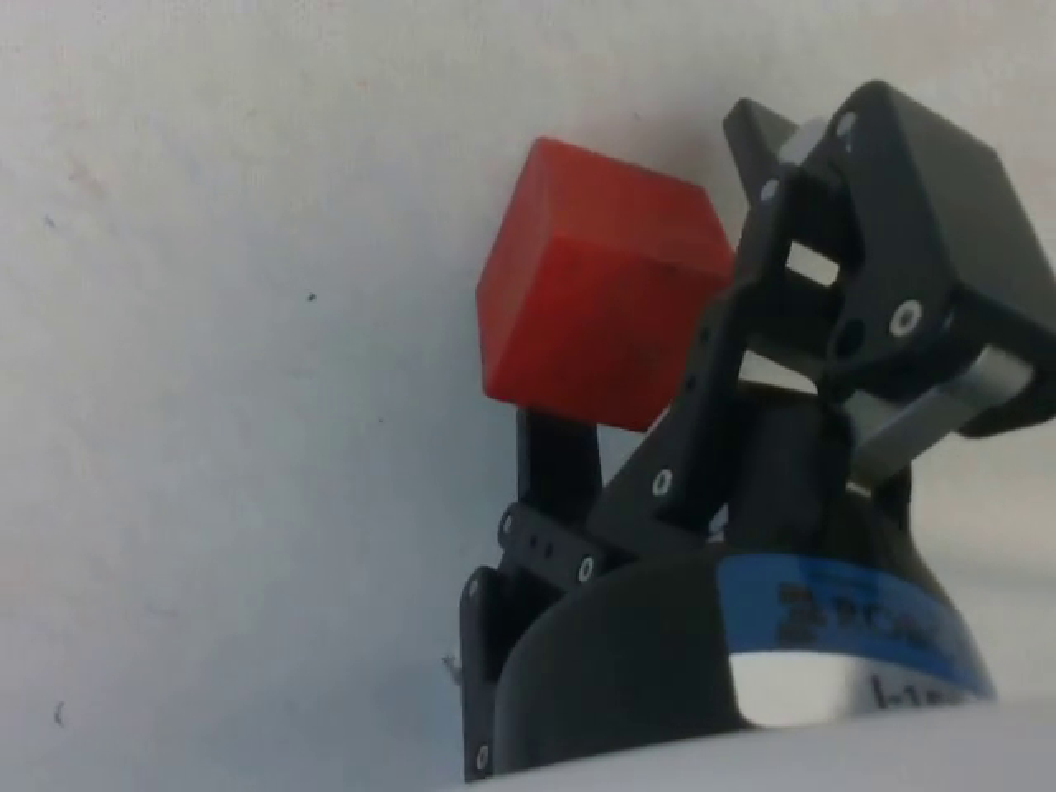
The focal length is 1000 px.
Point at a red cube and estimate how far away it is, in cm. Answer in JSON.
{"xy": [611, 256], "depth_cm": 22.2}
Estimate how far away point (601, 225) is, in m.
0.227
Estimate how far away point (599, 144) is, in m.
0.260
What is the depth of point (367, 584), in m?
0.361
